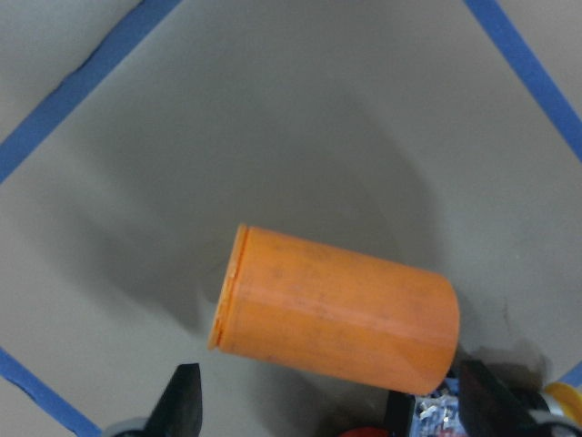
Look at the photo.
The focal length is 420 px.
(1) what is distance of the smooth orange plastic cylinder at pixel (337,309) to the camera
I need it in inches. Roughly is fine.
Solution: 5 in.
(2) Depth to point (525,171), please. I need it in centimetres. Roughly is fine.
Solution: 18 cm.
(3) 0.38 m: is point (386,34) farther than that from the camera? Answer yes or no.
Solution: No.
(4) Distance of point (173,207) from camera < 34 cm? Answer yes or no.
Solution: Yes.
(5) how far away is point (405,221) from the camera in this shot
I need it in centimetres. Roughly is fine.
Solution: 18 cm.
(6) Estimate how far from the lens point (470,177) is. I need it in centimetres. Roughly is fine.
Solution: 18 cm.
